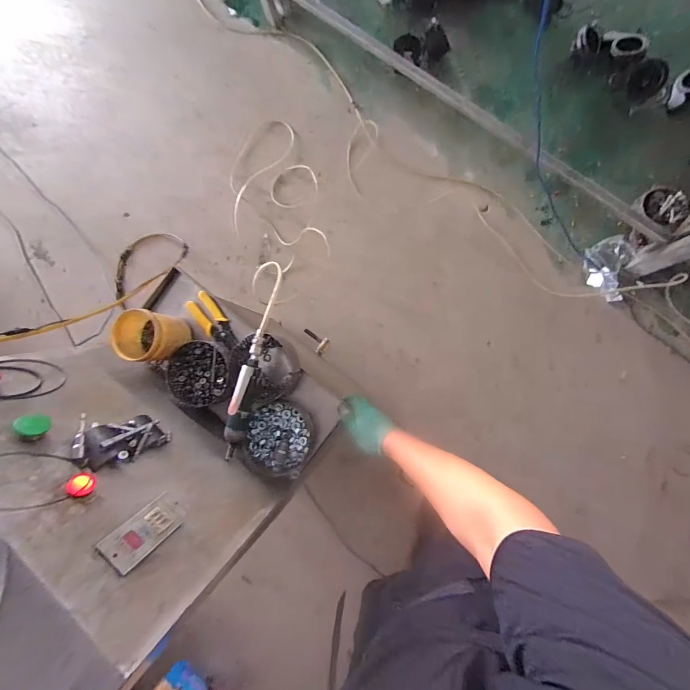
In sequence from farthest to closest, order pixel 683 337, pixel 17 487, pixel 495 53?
pixel 495 53 > pixel 683 337 > pixel 17 487

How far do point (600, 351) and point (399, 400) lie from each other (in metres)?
0.789

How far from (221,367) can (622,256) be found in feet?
4.807

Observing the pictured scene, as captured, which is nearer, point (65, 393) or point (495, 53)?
point (65, 393)

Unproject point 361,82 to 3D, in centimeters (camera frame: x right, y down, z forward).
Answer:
(7.0, -112.0, 144.5)

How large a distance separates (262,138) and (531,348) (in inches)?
58.02

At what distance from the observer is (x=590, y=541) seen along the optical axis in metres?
1.205

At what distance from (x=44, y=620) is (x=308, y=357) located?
943 millimetres

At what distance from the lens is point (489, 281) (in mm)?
1281

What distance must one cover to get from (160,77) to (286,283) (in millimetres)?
1314

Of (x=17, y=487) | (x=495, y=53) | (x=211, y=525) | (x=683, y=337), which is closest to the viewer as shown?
(x=17, y=487)

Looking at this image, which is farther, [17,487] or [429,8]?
[429,8]

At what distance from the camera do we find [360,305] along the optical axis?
1.357 m

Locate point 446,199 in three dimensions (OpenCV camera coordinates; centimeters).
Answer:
(38.1, -54.6, 126.9)

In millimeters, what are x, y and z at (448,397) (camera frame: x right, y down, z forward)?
(415, 211, 1361)

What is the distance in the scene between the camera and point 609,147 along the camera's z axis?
4.615 feet

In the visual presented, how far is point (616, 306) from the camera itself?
1287 millimetres

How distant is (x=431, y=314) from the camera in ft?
4.301

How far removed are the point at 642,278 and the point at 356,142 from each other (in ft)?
4.108

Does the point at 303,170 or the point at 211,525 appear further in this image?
the point at 303,170

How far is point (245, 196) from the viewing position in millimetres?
1485

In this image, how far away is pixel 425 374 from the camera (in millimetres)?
1354

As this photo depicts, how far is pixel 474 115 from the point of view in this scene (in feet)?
4.029
